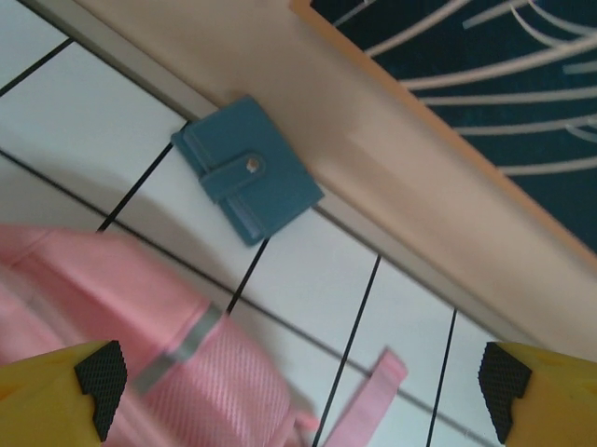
In this image, is the blue wallet at [247, 168] less than 10 cm from the tips of the fingers? Return a boolean.
False
